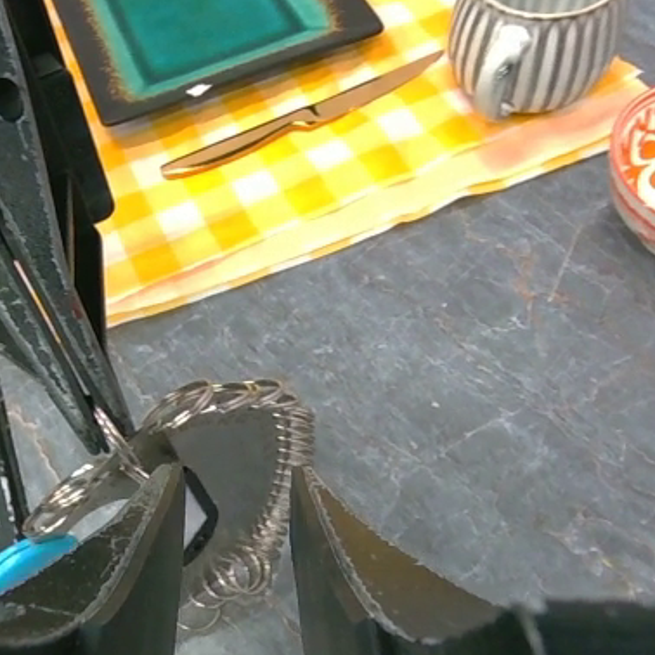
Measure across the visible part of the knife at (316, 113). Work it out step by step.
True size: about 19.3 cm
Edges: (165, 176), (423, 70)
Size in pixels = sqrt((423 - 165)^2 + (176 - 70)^2) = 279 px
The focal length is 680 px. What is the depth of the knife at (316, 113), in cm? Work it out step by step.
Distance from the camera = focal length * true size / size in pixels = 680 * 19.3 / 279 = 47.0 cm
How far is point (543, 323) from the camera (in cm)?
37.0
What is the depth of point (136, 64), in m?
0.49
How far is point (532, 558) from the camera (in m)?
0.31
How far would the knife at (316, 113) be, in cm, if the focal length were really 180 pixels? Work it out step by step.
Distance from the camera = focal length * true size / size in pixels = 180 * 19.3 / 279 = 12.5 cm
